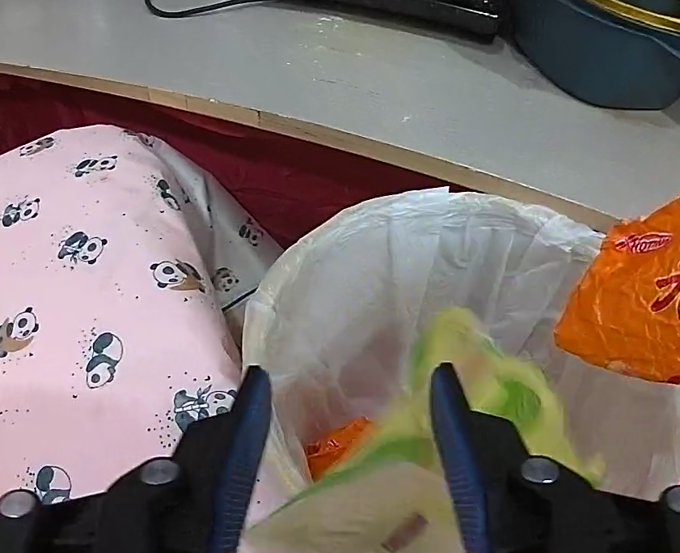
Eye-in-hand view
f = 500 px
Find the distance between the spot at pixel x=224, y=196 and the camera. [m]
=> 0.514 m
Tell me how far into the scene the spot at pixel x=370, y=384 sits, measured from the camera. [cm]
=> 41.9 cm
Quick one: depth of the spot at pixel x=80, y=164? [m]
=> 0.355 m
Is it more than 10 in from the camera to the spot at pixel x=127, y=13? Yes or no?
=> Yes
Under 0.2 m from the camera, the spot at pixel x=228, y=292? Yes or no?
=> No
